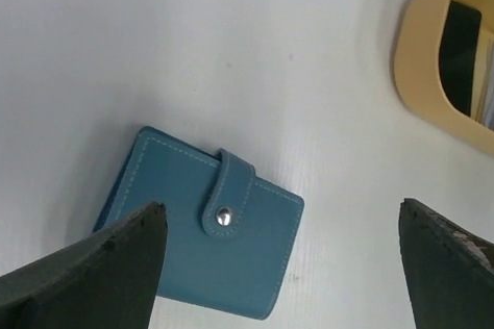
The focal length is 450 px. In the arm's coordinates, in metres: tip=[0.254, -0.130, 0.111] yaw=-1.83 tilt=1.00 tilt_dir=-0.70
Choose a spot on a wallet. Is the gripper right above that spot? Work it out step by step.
Wallet: pixel (231, 212)
Going straight down, the gripper lands at: (185, 190)
Gap right in the image ≈ 0.023 m
Gap up in the image ≈ -0.013 m
Image right, in the arm's axes = (cos(yaw), sin(yaw)) = (cos(-1.83), sin(-1.83)) = (-0.256, -0.967)
Image up, in the arm's axes = (-sin(yaw), cos(yaw)) = (0.967, -0.256)
Move = gap right · image right + gap up · image up = 0.023 · (-0.256, -0.967) + (-0.013) · (0.967, -0.256) = (-0.018, -0.019) m
Target = tip + move = (0.254, -0.130) + (-0.018, -0.019) = (0.236, -0.149) m
Distance to move = √((-0.018)² + (-0.019)²) = 0.026 m
Lined up (within 0.02 m)? 0.026 ≥ 0.02, so no
